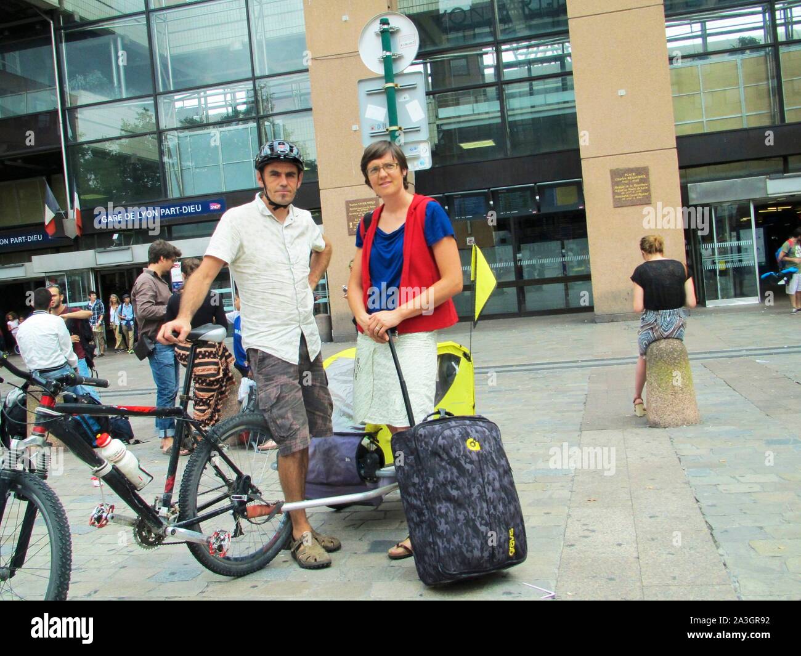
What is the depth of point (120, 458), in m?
3.254
